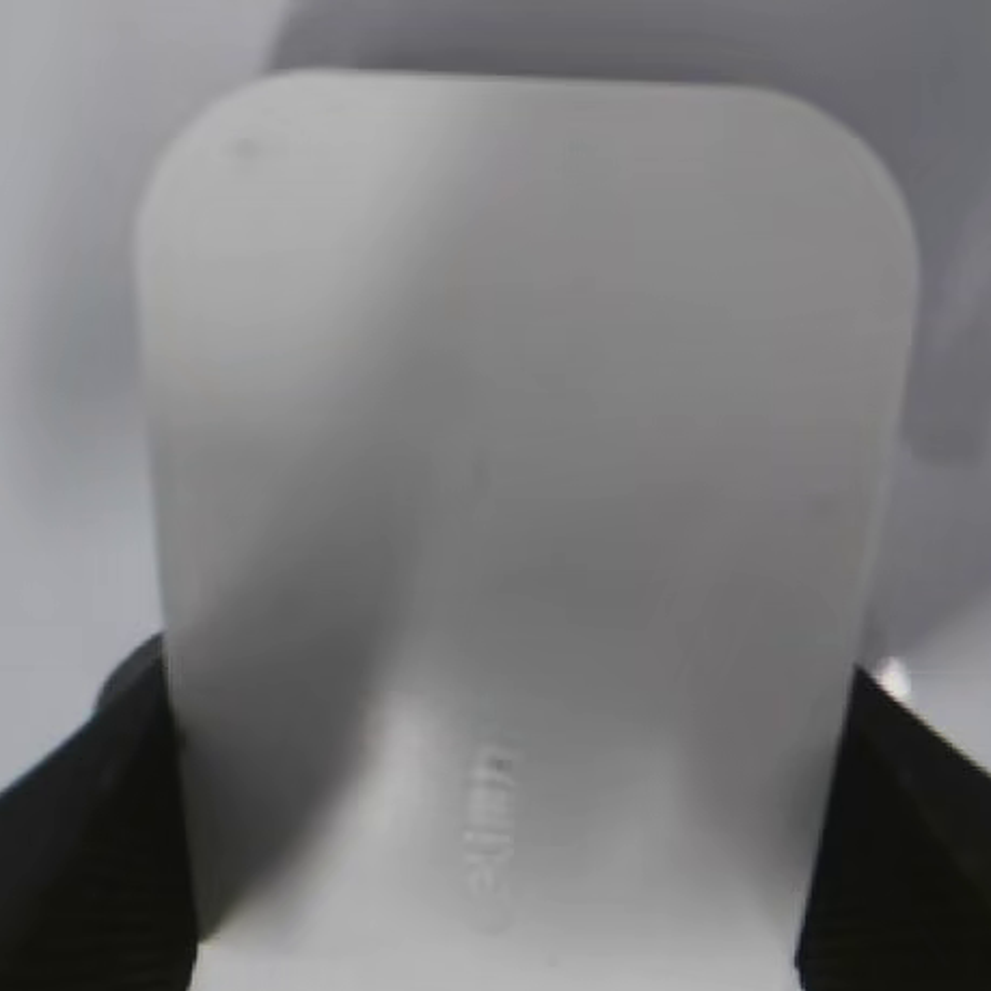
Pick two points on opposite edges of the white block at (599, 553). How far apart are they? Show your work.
Actual span ≈ 6.5 cm
Edges: (160, 553), (871, 553)
Span in pixels = 871 - 160 = 711 px
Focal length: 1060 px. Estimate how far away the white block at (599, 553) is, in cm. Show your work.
Depth = focal length * actual span / span in pixels = 1060 * 6.5 / 711 = 9.7 cm
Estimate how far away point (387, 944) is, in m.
0.111
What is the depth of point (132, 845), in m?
0.085
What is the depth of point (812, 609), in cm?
9.7
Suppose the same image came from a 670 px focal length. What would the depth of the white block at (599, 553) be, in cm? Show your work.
Depth = focal length * actual span / span in pixels = 670 * 6.5 / 711 = 6.1 cm
